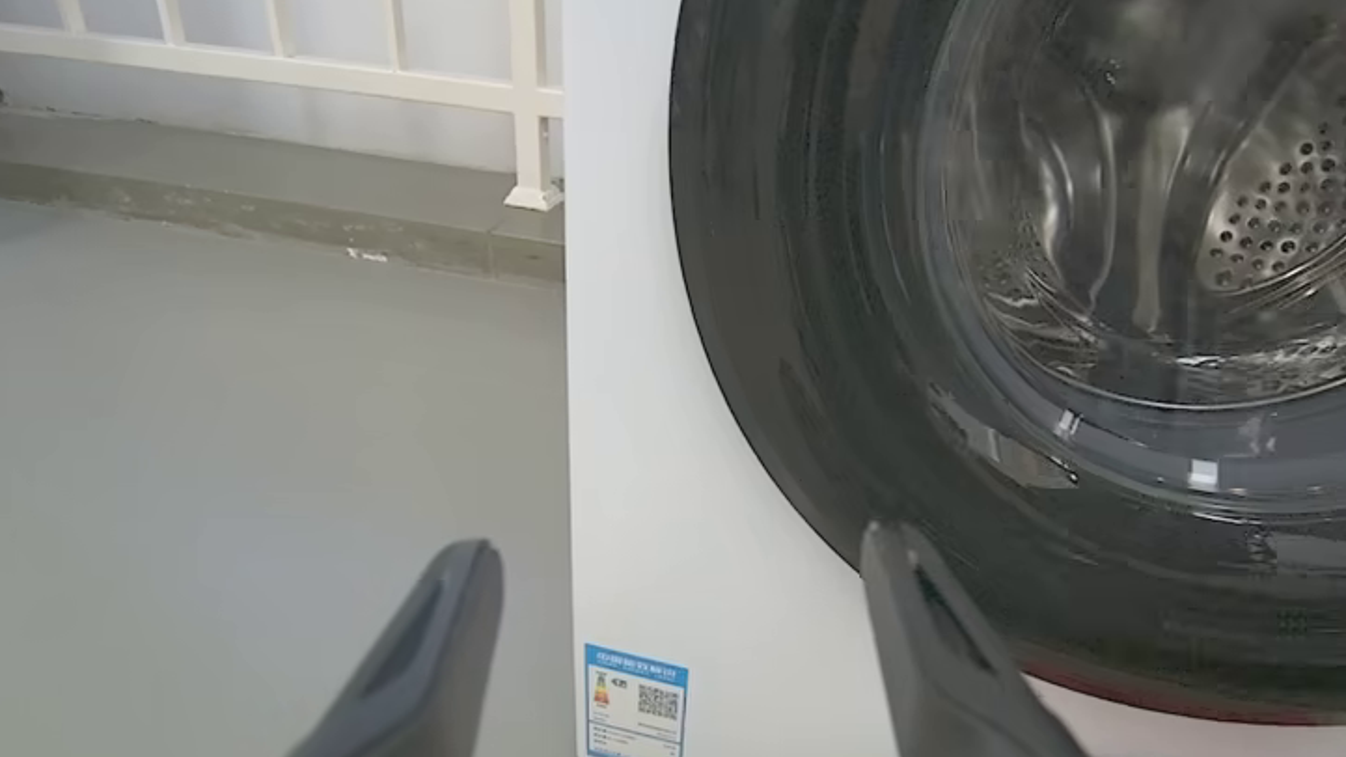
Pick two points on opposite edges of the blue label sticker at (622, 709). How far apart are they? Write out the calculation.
Actual span ~ 6.1 cm
Opposite edges: (587, 706), (685, 715)
Span in the image = sqrt((685 - 587)**2 + (715 - 706)**2) = 98 px
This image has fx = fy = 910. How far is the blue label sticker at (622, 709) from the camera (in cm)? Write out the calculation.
Distance = focal length * actual span / span in the image = 910 * 6.1 / 98 = 56.6 cm
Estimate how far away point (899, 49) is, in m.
0.330
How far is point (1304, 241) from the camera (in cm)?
36.4
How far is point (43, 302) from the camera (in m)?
1.061
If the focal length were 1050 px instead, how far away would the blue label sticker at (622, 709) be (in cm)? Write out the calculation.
Distance = focal length * actual span / span in the image = 1050 * 6.1 / 98 = 65.4 cm
